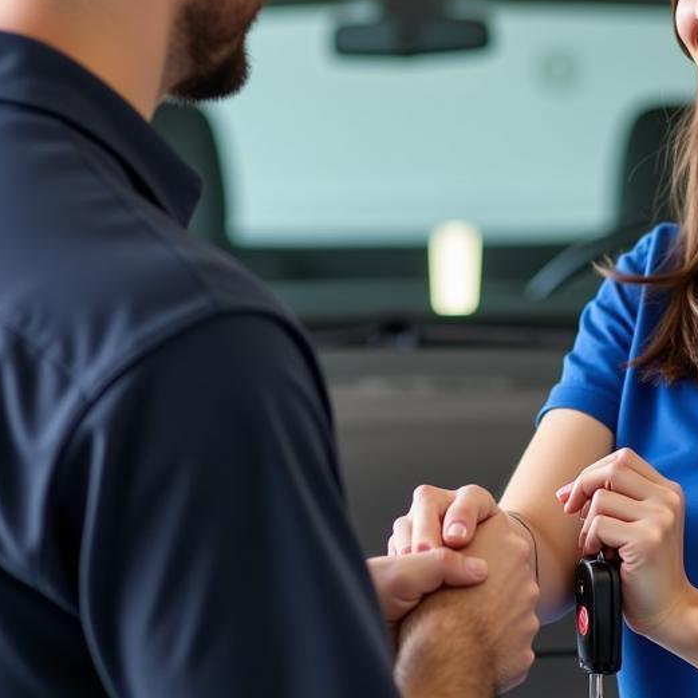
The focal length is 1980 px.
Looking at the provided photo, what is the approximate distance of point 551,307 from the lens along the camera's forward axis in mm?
2637

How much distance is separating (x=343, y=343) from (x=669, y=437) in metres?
0.96

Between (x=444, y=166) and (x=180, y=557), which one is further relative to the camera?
(x=444, y=166)

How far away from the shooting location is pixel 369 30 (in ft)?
9.48

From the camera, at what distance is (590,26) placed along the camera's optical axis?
2836mm

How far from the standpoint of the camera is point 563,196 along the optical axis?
311 cm

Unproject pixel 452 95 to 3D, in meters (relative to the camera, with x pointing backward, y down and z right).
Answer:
(-3.35, -0.43, 0.18)

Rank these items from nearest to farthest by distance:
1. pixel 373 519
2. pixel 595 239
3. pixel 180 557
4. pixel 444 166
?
pixel 180 557 < pixel 373 519 < pixel 595 239 < pixel 444 166

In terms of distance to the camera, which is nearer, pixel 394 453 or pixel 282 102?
pixel 394 453

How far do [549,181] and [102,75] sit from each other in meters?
2.07

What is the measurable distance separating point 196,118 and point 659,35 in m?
0.70

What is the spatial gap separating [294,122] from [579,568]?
6.04ft

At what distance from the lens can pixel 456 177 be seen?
126 inches

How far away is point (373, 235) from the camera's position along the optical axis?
3041 millimetres

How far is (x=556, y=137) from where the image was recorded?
3108mm

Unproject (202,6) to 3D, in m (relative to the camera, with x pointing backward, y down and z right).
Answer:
(-1.13, -0.20, -0.08)

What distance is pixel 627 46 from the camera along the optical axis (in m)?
2.84

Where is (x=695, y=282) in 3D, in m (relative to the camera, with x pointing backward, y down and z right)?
(-1.69, -0.06, 0.30)

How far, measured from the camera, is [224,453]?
3.12 feet

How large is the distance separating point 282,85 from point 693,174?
4.64ft

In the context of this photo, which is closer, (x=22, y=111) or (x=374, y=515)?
(x=22, y=111)

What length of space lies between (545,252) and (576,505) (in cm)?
131

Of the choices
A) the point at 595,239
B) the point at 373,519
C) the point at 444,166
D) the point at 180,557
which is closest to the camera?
the point at 180,557
